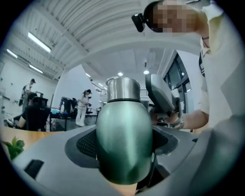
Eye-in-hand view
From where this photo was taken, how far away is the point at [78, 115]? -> Somewhere near 1688mm.
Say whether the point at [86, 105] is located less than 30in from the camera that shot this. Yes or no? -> No
